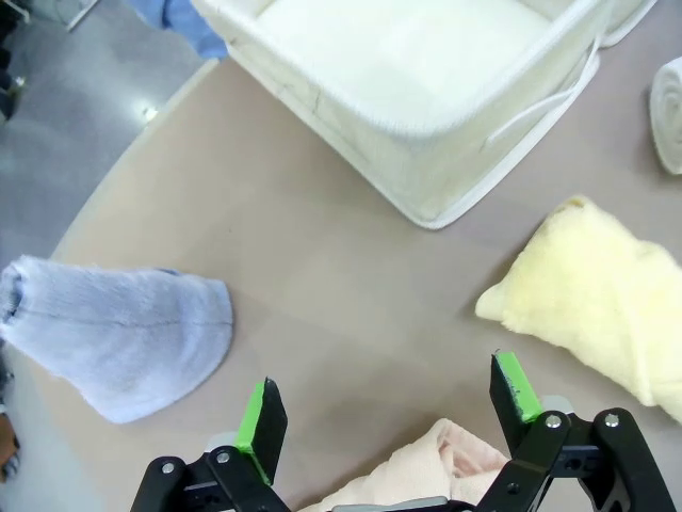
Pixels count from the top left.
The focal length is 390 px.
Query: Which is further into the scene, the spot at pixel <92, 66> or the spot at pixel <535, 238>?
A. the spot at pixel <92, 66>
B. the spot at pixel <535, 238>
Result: A
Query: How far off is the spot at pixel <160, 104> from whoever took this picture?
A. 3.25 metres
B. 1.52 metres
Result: B
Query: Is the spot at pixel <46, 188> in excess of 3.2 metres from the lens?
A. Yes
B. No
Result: B
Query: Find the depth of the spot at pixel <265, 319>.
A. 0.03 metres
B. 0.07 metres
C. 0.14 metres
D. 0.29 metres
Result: D
